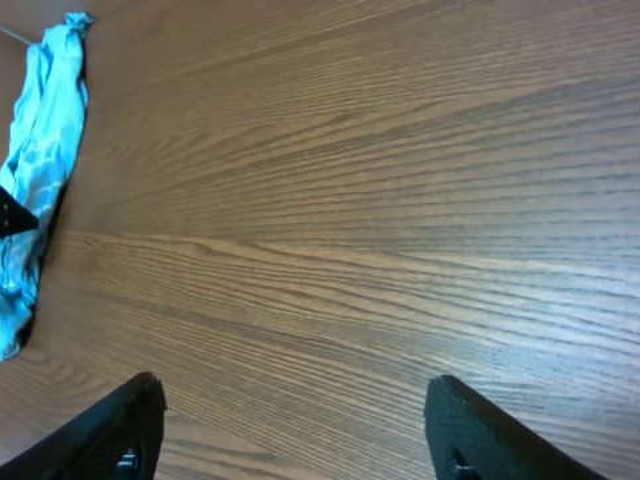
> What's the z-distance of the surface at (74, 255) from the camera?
21.6 inches, roughly.
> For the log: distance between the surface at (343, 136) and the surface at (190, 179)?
Approximately 7.4 inches.
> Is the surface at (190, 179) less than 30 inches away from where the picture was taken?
yes
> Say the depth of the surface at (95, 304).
Close to 19.4 inches.
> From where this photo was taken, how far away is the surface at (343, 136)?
Maybe 14.6 inches.
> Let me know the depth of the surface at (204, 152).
Estimated at 18.3 inches.
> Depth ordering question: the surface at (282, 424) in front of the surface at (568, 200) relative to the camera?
no
